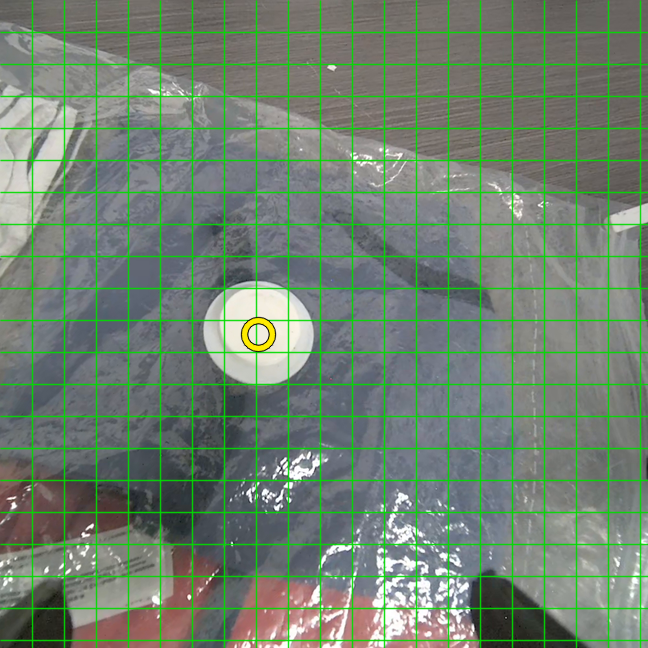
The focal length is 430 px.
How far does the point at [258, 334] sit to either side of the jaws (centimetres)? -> 0.2cm to the left
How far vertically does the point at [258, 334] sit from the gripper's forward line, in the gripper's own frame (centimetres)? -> 0.5cm up
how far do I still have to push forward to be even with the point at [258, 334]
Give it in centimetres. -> roughly 12.9cm
